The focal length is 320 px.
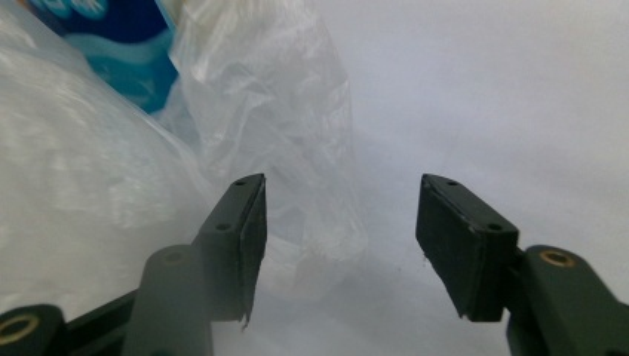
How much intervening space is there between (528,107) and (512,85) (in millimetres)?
19

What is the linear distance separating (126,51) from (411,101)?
15.1cm

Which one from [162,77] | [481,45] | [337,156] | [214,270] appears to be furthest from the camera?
[481,45]

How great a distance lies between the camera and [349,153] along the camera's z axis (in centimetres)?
18.2

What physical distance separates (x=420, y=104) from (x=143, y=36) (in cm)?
14.9

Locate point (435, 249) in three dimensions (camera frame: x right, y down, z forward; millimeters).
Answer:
(34, 20, 90)

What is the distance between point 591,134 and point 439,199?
136 mm

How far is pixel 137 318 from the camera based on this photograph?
50 mm

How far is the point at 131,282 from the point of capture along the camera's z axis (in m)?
0.15

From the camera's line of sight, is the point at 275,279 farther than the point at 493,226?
Yes

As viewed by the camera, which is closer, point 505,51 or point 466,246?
point 466,246

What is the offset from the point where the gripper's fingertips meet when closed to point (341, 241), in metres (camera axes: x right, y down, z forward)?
(0.005, 0.024, 0.044)

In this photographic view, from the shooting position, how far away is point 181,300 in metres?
0.05

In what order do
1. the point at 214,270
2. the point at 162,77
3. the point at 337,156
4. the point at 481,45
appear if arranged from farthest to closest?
1. the point at 481,45
2. the point at 337,156
3. the point at 162,77
4. the point at 214,270

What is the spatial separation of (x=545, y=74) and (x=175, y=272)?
0.22 meters

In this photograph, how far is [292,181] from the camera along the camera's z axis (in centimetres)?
17.2

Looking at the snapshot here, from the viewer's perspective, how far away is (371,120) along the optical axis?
0.19 meters

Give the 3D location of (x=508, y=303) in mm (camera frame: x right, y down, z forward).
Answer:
(42, 27, 70)

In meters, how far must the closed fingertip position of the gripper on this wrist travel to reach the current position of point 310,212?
0.05

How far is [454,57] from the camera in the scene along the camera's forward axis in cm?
21.0

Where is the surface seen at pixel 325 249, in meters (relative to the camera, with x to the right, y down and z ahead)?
(0.005, 0.035, 0.155)

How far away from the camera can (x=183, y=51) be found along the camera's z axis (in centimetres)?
13.8

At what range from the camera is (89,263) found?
14.2 cm

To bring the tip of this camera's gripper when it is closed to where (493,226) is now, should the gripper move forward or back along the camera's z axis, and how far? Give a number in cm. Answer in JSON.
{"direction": "back", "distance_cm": 4.1}

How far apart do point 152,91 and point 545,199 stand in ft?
0.62

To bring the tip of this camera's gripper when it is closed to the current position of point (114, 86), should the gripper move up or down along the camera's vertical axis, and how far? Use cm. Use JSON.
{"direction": "up", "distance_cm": 4.7}

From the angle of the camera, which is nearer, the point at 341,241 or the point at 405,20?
the point at 341,241
